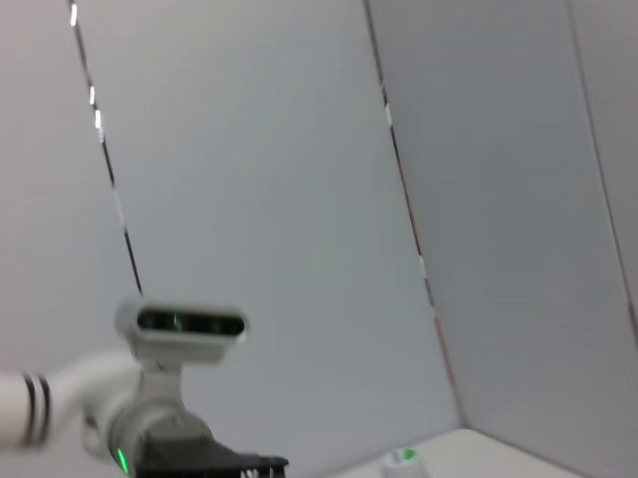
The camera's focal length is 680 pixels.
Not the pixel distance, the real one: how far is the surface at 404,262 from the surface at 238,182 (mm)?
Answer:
270
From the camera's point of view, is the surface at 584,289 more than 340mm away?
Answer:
yep
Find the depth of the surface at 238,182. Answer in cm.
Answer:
91.6
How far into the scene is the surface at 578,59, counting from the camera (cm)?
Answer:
61.9
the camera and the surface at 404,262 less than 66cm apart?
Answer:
nope
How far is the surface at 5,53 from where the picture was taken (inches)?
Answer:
31.9
